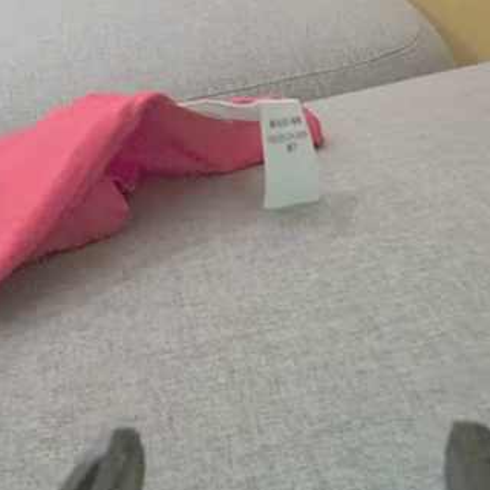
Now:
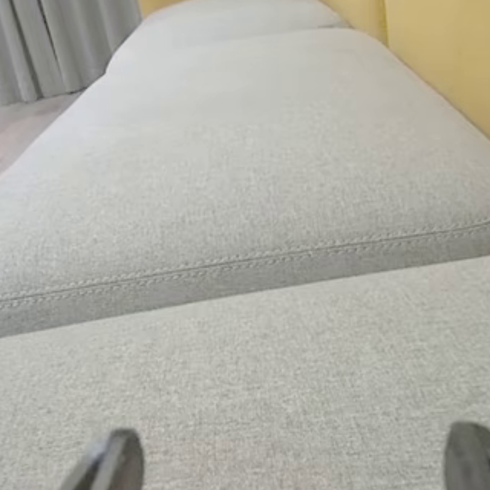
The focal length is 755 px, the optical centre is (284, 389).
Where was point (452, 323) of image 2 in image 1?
[321, 154]
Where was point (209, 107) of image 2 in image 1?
out of view
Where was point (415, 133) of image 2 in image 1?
out of view
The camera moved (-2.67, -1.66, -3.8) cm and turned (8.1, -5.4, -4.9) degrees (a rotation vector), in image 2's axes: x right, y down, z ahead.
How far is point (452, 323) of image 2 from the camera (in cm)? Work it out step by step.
Match in image 1: (321, 154)
Lens distortion: small
Corrected for the turn = (321, 154) rotated by (-8.1, 5.4, 4.9) degrees = (406, 272)
Parallax in y = 272 − 323 = -51 px
Pixels from centre = 272 − 389 = -117 px
Depth = (focal length × move down − pixels from centre × move ahead) ÷ parallax = (755 × (-1.66) − (-117) × (-3.8)) ÷ (-51) = (-1253.3 − 444.6) ÷ (-51) = -1697.9 ÷ (-51) = 33.3 cm
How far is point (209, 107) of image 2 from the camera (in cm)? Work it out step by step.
Match in image 1: out of view, so can't triangulate
Estimated depth ≈ 83.5 cm
